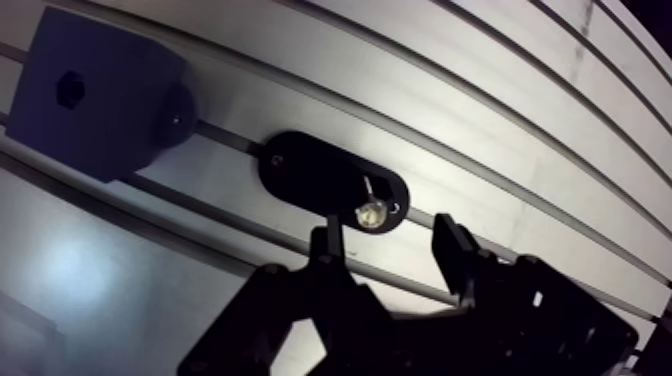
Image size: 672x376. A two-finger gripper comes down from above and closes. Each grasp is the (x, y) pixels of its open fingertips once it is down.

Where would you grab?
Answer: [[341, 249], [385, 149]]

